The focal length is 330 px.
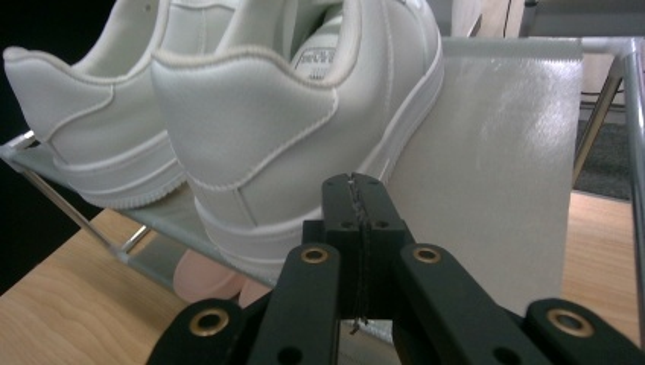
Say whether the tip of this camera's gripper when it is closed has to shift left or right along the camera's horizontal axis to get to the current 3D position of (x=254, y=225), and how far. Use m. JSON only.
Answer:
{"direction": "left", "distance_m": 0.034}

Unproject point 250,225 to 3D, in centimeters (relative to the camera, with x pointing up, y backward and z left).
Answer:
(-1.6, -12.3, 2.6)

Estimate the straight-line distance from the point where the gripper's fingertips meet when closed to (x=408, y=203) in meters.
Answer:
0.078

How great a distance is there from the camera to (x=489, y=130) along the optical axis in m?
0.207

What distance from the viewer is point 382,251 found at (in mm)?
78

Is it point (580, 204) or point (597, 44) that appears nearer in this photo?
point (597, 44)

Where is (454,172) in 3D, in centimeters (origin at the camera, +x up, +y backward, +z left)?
(0.5, -18.8, -7.5)

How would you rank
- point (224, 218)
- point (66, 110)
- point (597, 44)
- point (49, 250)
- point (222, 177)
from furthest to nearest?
point (49, 250), point (597, 44), point (66, 110), point (224, 218), point (222, 177)

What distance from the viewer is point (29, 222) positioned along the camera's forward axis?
1.125 m

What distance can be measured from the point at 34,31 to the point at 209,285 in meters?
1.072

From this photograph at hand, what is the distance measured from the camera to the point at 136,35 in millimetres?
229

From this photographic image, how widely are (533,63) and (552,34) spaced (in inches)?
55.81

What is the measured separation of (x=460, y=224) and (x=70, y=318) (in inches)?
18.06

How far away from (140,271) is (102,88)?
319mm

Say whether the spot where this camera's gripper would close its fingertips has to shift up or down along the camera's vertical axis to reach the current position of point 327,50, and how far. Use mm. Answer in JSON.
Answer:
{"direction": "up", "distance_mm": 82}

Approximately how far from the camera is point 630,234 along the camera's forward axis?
12.88 inches

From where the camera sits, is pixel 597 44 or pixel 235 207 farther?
pixel 597 44

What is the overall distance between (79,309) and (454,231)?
452 mm

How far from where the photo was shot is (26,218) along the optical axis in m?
1.116

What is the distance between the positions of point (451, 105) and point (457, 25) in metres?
1.558

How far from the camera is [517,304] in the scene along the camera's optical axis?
11.4 cm

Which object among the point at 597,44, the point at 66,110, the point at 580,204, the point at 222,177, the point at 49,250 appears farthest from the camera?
the point at 49,250

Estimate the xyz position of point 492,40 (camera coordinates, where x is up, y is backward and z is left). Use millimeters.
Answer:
(118, -274, -142)

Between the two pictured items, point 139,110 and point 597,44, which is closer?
point 139,110

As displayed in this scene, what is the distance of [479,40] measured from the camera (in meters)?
0.279

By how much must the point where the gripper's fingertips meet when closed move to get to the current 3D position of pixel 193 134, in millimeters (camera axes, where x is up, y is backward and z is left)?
(23, -3, 54)

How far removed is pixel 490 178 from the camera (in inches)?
7.06
